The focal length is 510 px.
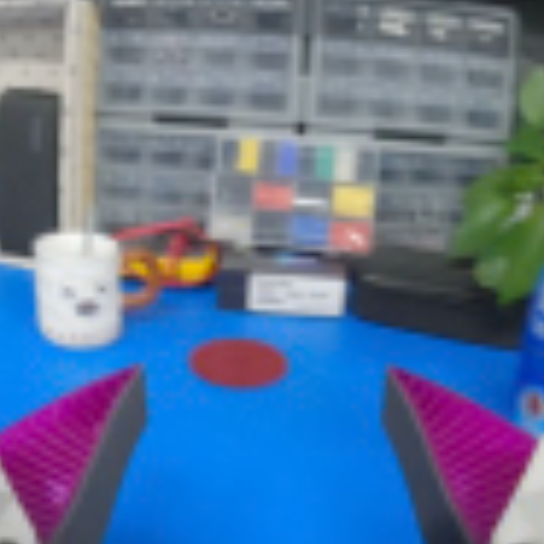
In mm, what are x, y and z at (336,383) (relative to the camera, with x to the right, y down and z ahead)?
(57, 101, 451)

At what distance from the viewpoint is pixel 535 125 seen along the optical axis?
477 mm

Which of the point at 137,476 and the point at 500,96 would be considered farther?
the point at 500,96

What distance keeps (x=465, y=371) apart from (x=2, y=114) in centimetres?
60.7

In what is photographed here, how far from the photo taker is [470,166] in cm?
64.2

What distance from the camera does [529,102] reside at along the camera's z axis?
476 mm

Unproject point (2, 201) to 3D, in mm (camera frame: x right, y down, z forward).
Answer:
(-354, -79, 603)

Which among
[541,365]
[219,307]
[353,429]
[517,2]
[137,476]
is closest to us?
[541,365]

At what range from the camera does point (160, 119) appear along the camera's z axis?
2.120ft

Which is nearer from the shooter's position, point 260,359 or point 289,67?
point 260,359

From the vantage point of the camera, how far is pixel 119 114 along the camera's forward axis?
2.117 ft

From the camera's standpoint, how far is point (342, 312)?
22.89 inches

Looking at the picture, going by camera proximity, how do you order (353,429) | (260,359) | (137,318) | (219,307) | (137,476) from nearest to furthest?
(137,476)
(353,429)
(260,359)
(137,318)
(219,307)

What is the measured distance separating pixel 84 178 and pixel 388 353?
16.96 inches

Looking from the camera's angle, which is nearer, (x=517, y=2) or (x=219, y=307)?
(x=219, y=307)

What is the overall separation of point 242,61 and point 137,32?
14.9 centimetres

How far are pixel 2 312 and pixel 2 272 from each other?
0.408ft

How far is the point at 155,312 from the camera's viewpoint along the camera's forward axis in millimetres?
552

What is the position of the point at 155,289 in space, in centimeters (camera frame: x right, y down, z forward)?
(-11.7, 2.0, 50.7)

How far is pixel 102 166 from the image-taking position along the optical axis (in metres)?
0.67

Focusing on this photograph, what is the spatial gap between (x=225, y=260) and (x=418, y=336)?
0.23 metres

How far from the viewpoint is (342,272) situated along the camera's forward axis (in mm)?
579

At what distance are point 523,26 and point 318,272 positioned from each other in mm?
565
